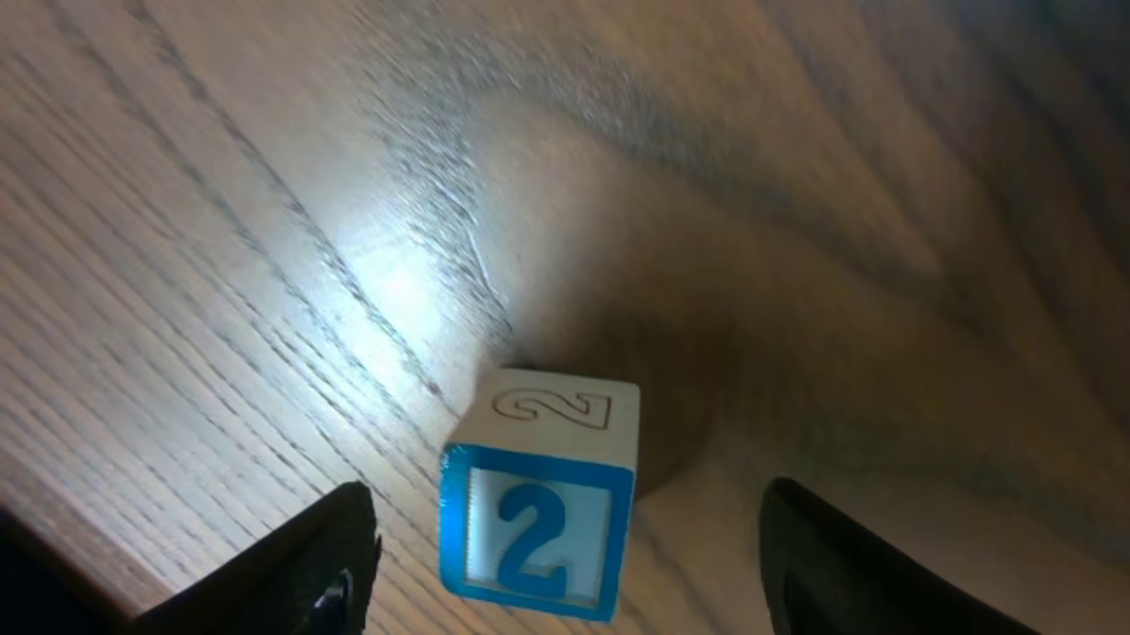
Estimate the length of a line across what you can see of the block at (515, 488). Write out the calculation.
Real span ~ 2.9 cm
Opposite edges: (441, 479), (630, 504)
Span in the image = sqrt((630 - 441)**2 + (504 - 479)**2) = 191 px
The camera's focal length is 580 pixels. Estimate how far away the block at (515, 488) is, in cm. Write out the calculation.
Depth = focal length * real span / span in the image = 580 * 2.9 / 191 = 8.8 cm
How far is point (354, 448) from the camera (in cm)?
12.5
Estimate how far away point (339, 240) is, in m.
0.111
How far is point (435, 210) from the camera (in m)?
0.107
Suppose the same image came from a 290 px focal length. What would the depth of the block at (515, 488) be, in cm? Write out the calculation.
Depth = focal length * real span / span in the image = 290 * 2.9 / 191 = 4.4 cm
